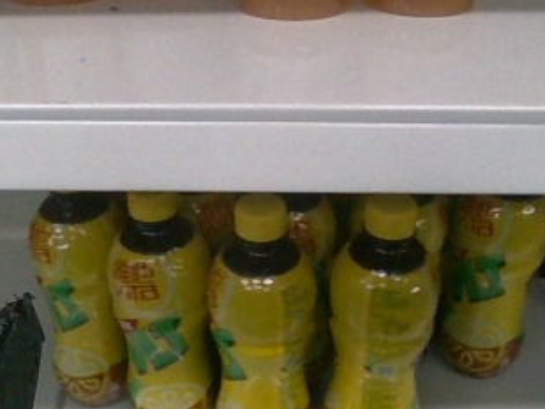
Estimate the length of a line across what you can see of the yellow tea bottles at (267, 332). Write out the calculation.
Real size ≈ 6.4 cm
Opposite edges: (212, 332), (316, 332)
Apparent size = 316 − 212 = 104 px
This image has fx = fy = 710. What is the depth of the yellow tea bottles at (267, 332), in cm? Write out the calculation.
Depth = focal length × real size / apparent size = 710 × 6.4 / 104 = 43.7 cm
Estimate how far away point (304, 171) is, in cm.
28.6
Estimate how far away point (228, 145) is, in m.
0.285
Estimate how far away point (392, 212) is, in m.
0.405
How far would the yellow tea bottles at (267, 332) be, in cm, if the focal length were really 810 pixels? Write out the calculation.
Depth = focal length × real size / apparent size = 810 × 6.4 / 104 = 49.8 cm
